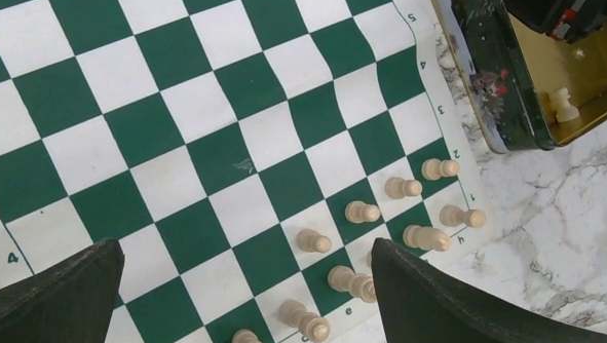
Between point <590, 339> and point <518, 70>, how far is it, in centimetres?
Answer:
28.7
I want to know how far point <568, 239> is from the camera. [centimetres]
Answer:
40.7
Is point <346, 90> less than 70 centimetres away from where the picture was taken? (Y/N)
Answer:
Y
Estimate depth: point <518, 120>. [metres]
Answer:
0.338
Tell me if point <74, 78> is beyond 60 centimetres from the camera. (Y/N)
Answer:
N
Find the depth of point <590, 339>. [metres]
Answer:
0.069
